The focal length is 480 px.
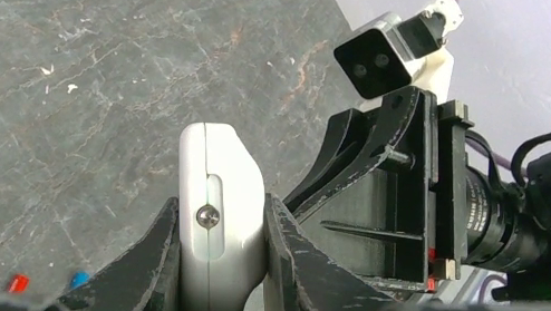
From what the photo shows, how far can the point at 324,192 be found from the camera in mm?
222

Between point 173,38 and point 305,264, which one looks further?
point 173,38

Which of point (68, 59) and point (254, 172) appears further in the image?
point (68, 59)

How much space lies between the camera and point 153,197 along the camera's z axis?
1.394 ft

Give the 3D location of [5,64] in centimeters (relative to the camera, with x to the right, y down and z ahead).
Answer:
(-22.2, -7.5, 37.4)

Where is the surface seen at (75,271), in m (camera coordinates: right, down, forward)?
(-0.154, 0.089, 0.356)

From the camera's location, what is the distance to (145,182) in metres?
0.43

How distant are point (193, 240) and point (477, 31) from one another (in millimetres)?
710

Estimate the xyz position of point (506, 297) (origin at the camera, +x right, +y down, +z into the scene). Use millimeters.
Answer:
(153, 94, 333)

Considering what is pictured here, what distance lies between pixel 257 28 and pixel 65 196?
0.34 meters

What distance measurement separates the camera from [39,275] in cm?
33.7

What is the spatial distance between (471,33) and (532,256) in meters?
0.50

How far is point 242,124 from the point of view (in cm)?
53.5

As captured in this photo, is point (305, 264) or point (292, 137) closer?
point (305, 264)

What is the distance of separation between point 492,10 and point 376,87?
490 mm

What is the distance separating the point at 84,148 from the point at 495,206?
1.016ft

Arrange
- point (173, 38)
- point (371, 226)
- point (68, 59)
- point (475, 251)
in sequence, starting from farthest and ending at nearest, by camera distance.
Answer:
1. point (173, 38)
2. point (68, 59)
3. point (475, 251)
4. point (371, 226)

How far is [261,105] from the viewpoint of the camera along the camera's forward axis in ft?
1.87

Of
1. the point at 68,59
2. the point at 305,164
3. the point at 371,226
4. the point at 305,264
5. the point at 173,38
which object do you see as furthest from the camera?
the point at 305,164

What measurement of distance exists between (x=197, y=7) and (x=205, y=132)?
0.48m

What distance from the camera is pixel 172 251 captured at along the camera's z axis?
0.10 m

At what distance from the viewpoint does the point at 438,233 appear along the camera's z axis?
0.24 metres

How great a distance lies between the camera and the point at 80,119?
403 millimetres
